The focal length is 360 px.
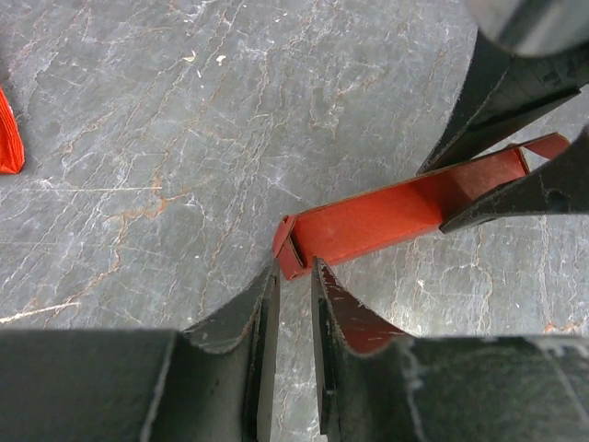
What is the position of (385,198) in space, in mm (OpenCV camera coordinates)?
(39, -11, 168)

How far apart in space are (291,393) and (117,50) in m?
0.290

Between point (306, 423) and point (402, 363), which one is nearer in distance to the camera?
point (402, 363)

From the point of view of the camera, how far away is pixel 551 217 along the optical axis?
0.262 metres

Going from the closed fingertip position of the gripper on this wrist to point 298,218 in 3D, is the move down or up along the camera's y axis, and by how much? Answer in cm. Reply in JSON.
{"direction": "up", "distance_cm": 2.1}

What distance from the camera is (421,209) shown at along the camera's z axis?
0.171 meters

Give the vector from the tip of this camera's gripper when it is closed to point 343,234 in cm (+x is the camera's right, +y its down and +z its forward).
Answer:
(2.2, -1.4, 1.5)

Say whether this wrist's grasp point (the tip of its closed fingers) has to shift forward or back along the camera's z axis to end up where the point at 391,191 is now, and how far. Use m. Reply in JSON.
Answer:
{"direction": "forward", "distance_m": 0.020}

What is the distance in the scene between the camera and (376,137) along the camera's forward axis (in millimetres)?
277

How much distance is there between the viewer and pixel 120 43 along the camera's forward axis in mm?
292

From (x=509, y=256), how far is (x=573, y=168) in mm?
177

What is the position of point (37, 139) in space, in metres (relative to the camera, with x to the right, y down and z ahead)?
(-0.189, -0.059, 0.257)

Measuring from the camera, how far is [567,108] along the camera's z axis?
11.79 inches

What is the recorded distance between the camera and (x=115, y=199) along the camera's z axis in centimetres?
24.5

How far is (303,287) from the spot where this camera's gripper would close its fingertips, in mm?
87

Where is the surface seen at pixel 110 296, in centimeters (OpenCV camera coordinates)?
(-11.8, 4.6, 22.3)

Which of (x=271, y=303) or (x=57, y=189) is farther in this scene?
(x=57, y=189)

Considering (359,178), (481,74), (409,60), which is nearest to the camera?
(481,74)

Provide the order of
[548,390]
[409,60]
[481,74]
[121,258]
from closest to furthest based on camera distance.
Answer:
1. [548,390]
2. [481,74]
3. [121,258]
4. [409,60]

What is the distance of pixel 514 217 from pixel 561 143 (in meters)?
0.100

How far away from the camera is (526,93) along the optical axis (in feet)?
0.404

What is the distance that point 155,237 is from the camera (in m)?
0.238

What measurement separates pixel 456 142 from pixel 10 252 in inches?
10.54

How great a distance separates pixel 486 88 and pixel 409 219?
0.223 ft

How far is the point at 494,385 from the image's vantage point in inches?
1.22

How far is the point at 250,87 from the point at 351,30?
0.353 feet

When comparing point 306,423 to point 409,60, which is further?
point 409,60
